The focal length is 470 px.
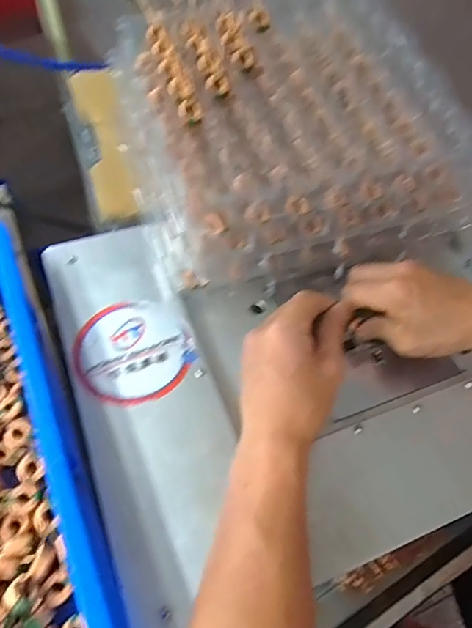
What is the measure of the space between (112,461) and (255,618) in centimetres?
14.8

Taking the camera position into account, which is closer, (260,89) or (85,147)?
(260,89)

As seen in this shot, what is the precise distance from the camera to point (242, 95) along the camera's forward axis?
457mm

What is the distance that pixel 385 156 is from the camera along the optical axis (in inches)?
16.26

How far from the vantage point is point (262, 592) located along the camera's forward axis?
0.876ft

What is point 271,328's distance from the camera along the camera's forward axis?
1.096 feet

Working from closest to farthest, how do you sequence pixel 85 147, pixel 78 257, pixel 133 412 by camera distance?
pixel 133 412, pixel 78 257, pixel 85 147

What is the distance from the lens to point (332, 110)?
0.451m

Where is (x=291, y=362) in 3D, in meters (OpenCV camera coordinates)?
(0.038, 0.034, 0.326)

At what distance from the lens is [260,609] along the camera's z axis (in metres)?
0.261

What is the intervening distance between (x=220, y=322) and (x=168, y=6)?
33.2cm

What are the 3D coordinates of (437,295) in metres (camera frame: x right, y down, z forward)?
(0.160, -0.015, 0.370)

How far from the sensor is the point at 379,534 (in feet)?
1.100

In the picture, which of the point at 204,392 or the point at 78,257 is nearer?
the point at 204,392

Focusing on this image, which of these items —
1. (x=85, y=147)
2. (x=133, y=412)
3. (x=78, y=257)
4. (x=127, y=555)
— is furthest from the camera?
(x=85, y=147)

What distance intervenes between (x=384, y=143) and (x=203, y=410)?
0.286 m

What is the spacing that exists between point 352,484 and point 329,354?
10.1cm

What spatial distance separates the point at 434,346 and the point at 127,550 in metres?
0.278

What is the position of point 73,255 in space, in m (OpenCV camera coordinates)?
(-0.153, -0.055, 0.449)

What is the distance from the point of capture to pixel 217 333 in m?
0.423

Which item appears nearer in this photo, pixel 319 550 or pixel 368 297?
pixel 319 550

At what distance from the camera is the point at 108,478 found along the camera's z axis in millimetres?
343

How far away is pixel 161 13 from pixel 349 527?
50.9cm
